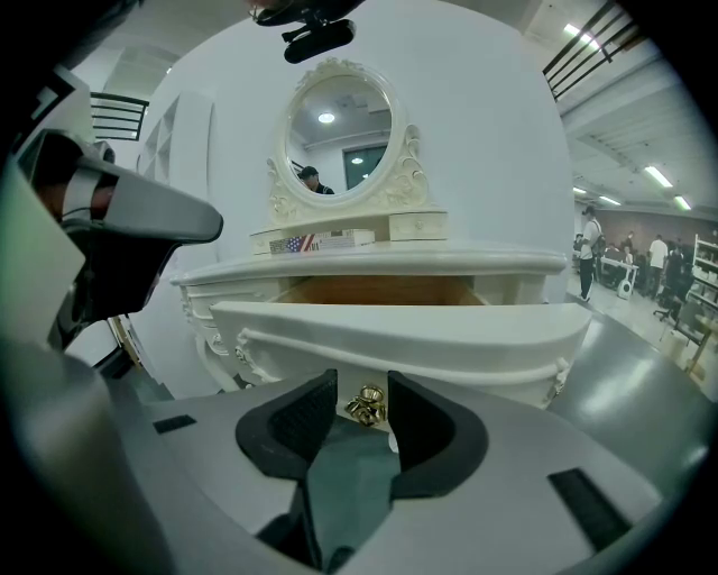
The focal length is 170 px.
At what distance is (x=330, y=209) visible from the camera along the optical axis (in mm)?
599

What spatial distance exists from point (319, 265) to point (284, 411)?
19.9 centimetres

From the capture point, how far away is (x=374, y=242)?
473mm

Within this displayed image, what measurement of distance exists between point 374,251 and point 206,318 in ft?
1.54

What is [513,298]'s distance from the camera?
8.37 inches

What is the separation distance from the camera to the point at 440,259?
18.1 cm

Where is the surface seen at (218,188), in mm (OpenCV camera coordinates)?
(-811, -570, 704)

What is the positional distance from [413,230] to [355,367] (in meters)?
0.44

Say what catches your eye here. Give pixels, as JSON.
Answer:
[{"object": "drawer", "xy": [426, 331]}, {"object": "gold knob", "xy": [365, 407]}]

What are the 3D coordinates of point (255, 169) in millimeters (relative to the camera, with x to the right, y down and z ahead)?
(-503, -568, 626)

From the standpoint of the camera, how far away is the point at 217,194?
719 millimetres

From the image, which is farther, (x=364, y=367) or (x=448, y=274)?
(x=448, y=274)

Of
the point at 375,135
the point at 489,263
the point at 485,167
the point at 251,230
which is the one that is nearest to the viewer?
the point at 489,263

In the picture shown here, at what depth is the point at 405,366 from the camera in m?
0.10

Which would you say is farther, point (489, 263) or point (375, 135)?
point (375, 135)

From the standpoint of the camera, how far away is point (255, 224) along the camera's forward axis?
2.351 feet

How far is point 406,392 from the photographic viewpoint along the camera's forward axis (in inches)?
3.13

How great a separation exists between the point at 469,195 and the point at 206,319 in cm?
90.6
